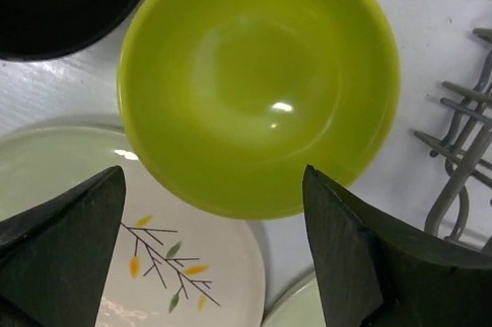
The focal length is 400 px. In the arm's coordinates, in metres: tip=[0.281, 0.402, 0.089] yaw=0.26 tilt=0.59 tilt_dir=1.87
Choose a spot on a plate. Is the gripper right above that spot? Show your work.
Plate: at (181, 312)
Spot straight below the gripper: (219, 137)
Gap right in the image ≈ -0.026 m
Gap up in the image ≈ -0.125 m
Image right, in the arm's axes = (cos(yaw), sin(yaw)) = (cos(0.26), sin(0.26)) = (0.966, 0.257)
Image up, in the arm's axes = (-sin(yaw), cos(yaw)) = (-0.257, 0.966)
Move = gap right · image right + gap up · image up = -0.026 · (0.966, 0.257) + (-0.125) · (-0.257, 0.966) = (0.007, -0.127) m
New position = tip + move = (0.281, 0.402) + (0.007, -0.127) = (0.288, 0.275) m
Distance to move = √(0.007² + (-0.127)²) = 0.127 m
Lined up (within 0.02 m)? 0.127 ≥ 0.02, so no
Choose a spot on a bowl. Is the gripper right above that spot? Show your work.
Bowl: at (260, 72)
Spot straight below the gripper: (219, 137)
Gap right in the image ≈ 0.020 m
Gap up in the image ≈ 0.031 m
Image right, in the arm's axes = (cos(yaw), sin(yaw)) = (cos(0.26), sin(0.26)) = (0.966, 0.257)
Image up, in the arm's axes = (-sin(yaw), cos(yaw)) = (-0.257, 0.966)
Move = gap right · image right + gap up · image up = 0.020 · (0.966, 0.257) + 0.031 · (-0.257, 0.966) = (0.011, 0.035) m
New position = tip + move = (0.281, 0.402) + (0.011, 0.035) = (0.292, 0.437) m
Distance to move = √(0.011² + 0.035²) = 0.037 m
Lined up (within 0.02 m)? 0.037 ≥ 0.02, so no
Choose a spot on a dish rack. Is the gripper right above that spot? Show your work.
Dish rack: at (483, 115)
Spot straight below the gripper: (219, 137)
Gap right in the image ≈ 0.138 m
Gap up in the image ≈ 0.009 m
Image right, in the arm's axes = (cos(yaw), sin(yaw)) = (cos(0.26), sin(0.26)) = (0.966, 0.257)
Image up, in the arm's axes = (-sin(yaw), cos(yaw)) = (-0.257, 0.966)
Move = gap right · image right + gap up · image up = 0.138 · (0.966, 0.257) + 0.009 · (-0.257, 0.966) = (0.131, 0.044) m
New position = tip + move = (0.281, 0.402) + (0.131, 0.044) = (0.412, 0.446) m
Distance to move = √(0.131² + 0.044²) = 0.138 m
Lined up (within 0.02 m)? 0.138 ≥ 0.02, so no
